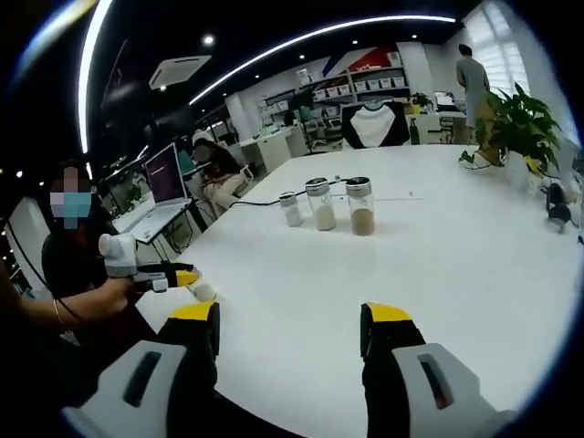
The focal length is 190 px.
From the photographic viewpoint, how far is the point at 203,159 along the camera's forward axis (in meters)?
2.04

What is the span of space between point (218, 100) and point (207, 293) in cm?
637.8

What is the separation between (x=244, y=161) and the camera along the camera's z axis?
96.05 inches

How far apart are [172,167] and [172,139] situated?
51.36 inches

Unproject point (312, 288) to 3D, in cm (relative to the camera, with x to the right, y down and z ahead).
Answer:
(4.2, 13.1, 33.8)

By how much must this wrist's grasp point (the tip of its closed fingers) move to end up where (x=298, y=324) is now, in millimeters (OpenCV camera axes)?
(4, 118, 153)

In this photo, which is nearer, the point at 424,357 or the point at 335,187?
the point at 424,357

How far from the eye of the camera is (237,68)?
337.1 centimetres

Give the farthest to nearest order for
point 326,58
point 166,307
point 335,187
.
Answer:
point 326,58
point 335,187
point 166,307

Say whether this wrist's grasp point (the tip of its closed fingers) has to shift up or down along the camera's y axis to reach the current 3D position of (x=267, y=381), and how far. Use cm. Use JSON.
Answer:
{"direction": "down", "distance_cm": 18.1}

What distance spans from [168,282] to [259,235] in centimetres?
30.8

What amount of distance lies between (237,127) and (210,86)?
67.47 inches

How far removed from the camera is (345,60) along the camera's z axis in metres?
3.54

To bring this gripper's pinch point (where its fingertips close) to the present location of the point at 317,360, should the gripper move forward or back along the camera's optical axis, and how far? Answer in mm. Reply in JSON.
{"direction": "forward", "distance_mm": 88}

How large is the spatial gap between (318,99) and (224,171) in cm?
369.3

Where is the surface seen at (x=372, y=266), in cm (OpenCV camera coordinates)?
(15.7, 9.2, 33.2)

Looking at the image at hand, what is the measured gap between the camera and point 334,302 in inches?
11.69

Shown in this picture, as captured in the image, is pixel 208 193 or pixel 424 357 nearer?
pixel 424 357

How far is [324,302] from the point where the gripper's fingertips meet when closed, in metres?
0.20

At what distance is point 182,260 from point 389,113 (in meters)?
1.26

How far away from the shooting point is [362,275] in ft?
1.07

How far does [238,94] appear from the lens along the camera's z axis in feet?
16.42

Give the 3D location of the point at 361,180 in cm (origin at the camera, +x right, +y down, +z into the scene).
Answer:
(15.2, -8.0, 38.1)

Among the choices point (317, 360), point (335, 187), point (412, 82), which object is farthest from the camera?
point (412, 82)

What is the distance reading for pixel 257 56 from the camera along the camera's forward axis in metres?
3.03

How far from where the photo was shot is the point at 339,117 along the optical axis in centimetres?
411.1

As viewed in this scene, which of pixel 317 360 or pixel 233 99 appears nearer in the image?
pixel 317 360
